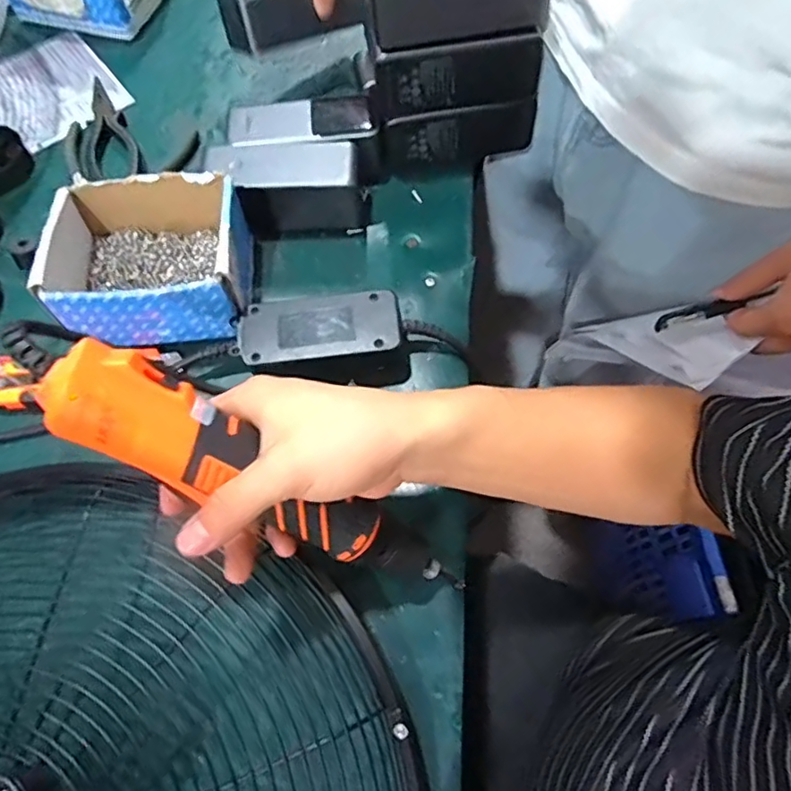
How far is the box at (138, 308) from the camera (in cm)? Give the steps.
Endpoints: (29, 272), (255, 271)
Physical span ≈ 17.4 cm
Span in the image = sqrt((255 - 29)^2 + (272 - 271)^2) = 226 px
Focal length ≈ 580 px
Depth = focal length * physical span / span in the image = 580 * 17.4 / 226 = 44.7 cm
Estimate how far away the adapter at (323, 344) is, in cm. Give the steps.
Endpoints: (239, 351), (404, 336)
Physical span ≈ 12.6 cm
Span in the image = sqrt((404 - 239)^2 + (351 - 336)^2) = 166 px
Depth = focal length * physical span / span in the image = 580 * 12.6 / 166 = 44.0 cm
